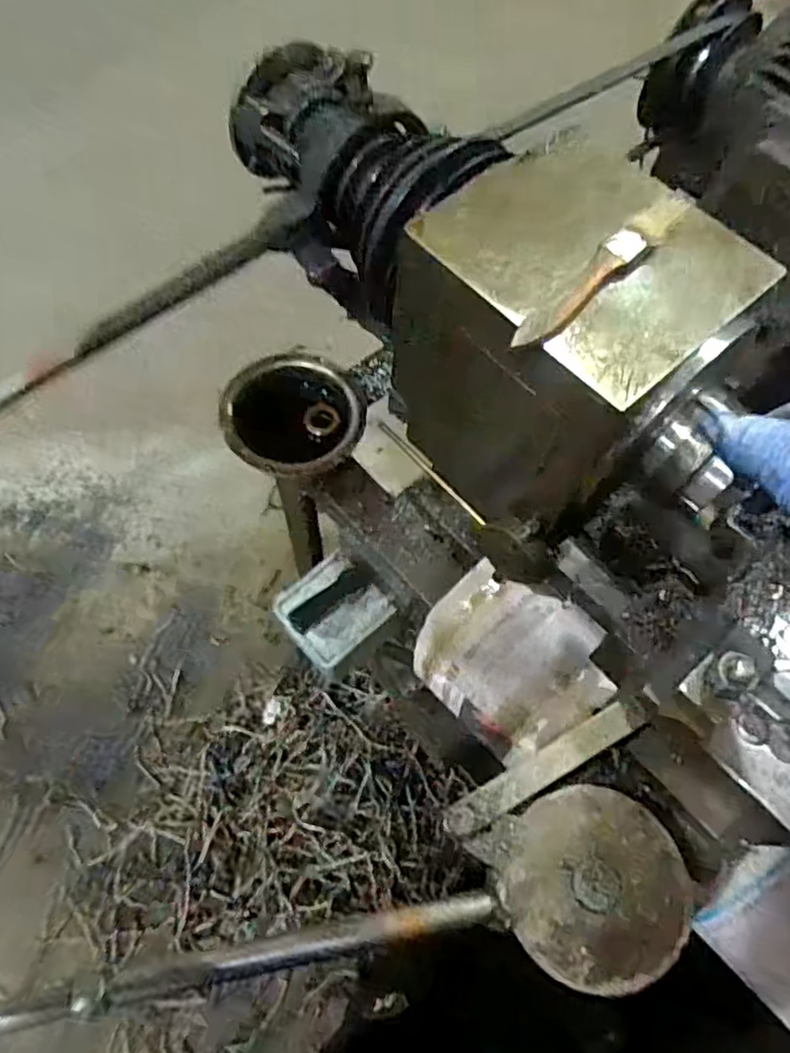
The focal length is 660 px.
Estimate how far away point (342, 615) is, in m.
0.64
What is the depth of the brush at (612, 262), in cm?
37.5
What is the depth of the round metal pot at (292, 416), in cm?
65.1
